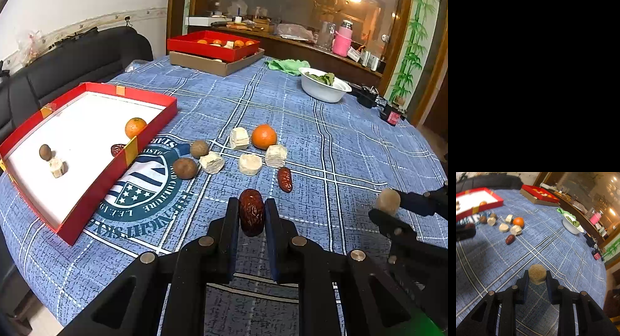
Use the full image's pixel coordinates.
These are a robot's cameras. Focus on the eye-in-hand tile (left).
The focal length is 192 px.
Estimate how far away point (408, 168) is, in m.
0.29
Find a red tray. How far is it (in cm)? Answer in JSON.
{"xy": [91, 202], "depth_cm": 13.9}
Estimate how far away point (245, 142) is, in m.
0.24
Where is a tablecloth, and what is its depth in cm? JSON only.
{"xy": [324, 134], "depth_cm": 31.7}
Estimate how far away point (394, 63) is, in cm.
62.0
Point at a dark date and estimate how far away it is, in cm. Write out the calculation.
Location: (252, 212)
Edges: (251, 188), (252, 237)
Size in pixels = √((252 - 251)² + (237 - 188)²) = 49 px
Actual size ≈ 3.1 cm
Distance = focal length × actual size / size in pixels = 192 × 3.1 / 49 = 12.1 cm
